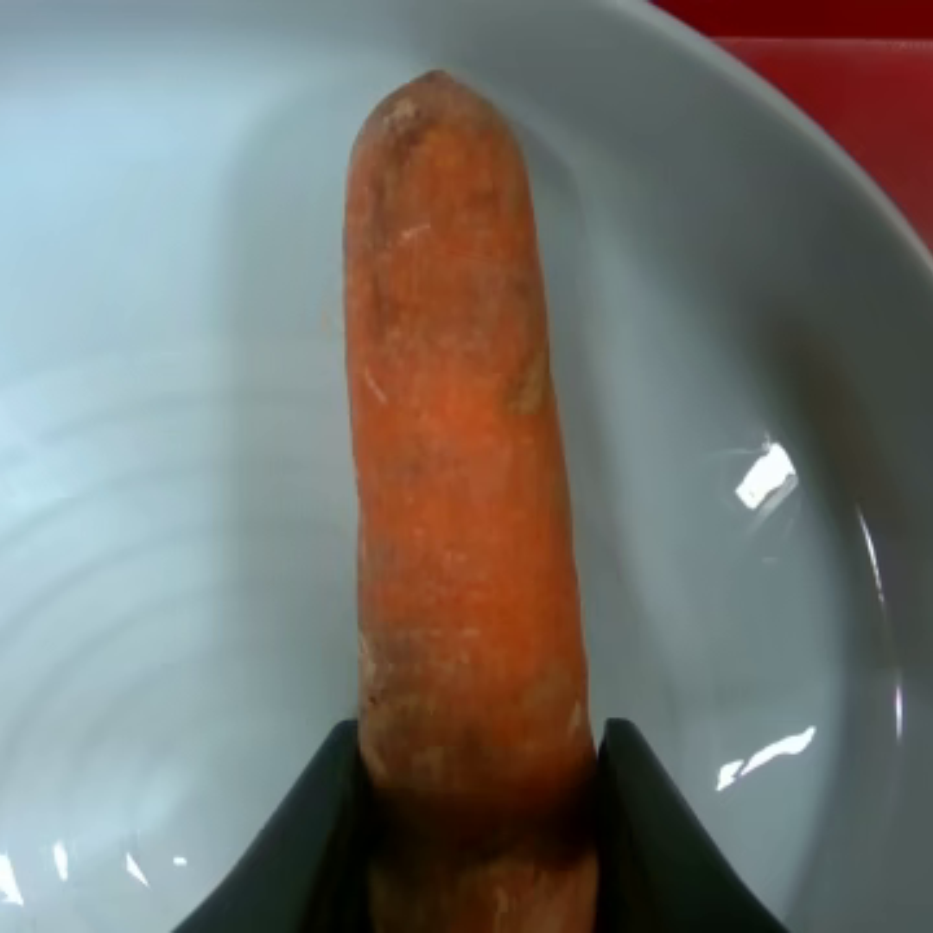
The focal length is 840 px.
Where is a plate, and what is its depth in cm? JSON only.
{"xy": [11, 478], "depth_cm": 8.6}
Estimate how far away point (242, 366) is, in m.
0.09
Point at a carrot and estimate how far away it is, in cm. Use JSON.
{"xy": [478, 752], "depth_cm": 7.8}
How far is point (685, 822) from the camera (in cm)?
7.0
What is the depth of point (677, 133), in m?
0.09
